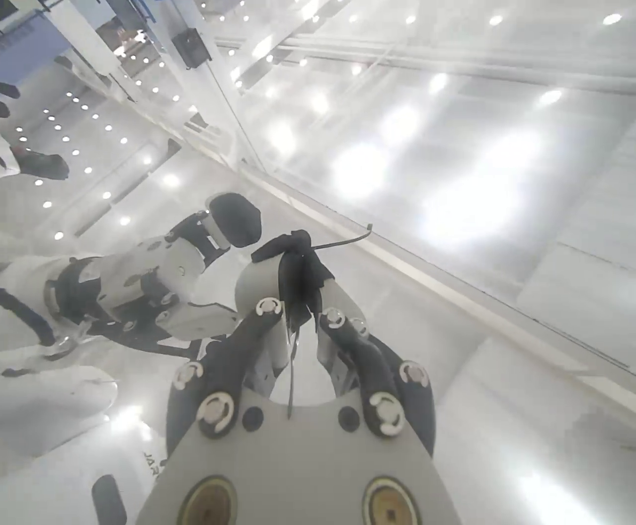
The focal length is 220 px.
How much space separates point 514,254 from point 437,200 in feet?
4.807

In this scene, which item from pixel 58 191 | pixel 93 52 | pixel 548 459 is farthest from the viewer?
pixel 58 191

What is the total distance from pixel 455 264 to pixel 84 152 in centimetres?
894.8

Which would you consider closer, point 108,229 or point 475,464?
point 475,464

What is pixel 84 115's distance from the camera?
5991mm

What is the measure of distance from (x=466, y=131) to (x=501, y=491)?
18.649ft

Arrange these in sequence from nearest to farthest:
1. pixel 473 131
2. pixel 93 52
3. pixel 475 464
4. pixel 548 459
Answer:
pixel 548 459 < pixel 475 464 < pixel 473 131 < pixel 93 52

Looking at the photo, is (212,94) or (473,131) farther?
(212,94)

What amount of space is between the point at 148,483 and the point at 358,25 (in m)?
7.941

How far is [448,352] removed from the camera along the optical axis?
3.920 meters

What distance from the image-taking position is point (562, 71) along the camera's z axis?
3574mm

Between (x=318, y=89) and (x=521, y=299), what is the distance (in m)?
6.097

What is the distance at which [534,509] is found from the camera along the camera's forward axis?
2.754 metres

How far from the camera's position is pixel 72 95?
5.855 m

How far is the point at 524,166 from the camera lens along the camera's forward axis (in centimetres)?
366.1

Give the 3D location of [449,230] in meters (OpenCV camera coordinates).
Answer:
(2.549, -0.538, 3.916)

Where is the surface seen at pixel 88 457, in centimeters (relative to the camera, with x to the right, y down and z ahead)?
(-31.3, 28.2, 31.8)

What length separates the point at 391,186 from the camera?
4.379 meters

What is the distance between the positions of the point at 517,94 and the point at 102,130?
30.824 ft

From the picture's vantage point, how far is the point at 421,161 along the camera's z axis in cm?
424.8

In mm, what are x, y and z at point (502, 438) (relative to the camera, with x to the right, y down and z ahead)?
(2959, 2665, 3326)

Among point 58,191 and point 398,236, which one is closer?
point 398,236

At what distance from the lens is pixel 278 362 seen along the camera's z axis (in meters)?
0.093
